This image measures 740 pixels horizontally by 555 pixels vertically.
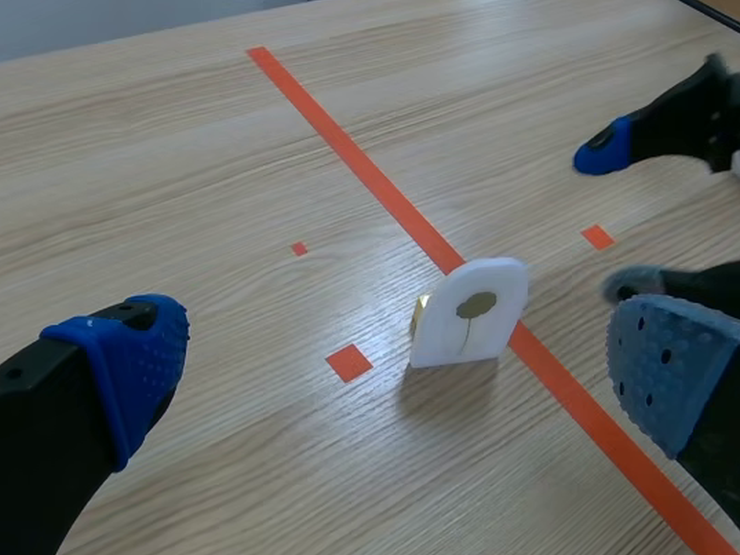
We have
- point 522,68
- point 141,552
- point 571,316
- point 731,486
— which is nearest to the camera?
point 731,486

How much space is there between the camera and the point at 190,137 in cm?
38.3

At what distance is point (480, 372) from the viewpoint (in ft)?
0.994

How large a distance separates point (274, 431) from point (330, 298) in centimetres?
8.6

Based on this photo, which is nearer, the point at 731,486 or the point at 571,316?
the point at 731,486

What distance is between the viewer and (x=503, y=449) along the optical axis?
10.96 inches

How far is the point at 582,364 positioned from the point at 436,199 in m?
0.144

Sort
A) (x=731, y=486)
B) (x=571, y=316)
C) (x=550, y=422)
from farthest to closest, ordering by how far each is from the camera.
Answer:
1. (x=571, y=316)
2. (x=550, y=422)
3. (x=731, y=486)

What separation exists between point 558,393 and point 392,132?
223mm

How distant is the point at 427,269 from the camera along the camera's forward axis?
34.0cm

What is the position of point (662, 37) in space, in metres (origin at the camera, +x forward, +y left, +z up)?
(0.543, -0.287, 0.235)

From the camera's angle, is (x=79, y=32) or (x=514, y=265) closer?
(x=514, y=265)

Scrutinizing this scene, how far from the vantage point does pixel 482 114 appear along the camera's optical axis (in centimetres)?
43.8

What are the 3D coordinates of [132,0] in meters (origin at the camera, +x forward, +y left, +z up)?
(1.046, 0.458, 0.536)

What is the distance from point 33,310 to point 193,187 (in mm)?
122

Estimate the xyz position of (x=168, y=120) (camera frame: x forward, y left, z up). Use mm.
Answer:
(391, 146, 114)

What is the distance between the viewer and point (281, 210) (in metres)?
0.354

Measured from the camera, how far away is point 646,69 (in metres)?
0.506

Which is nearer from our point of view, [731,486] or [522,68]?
[731,486]

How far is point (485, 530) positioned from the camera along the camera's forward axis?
254mm

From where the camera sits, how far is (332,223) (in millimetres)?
353

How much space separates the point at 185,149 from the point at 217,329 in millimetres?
148

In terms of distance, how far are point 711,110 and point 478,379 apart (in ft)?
0.585
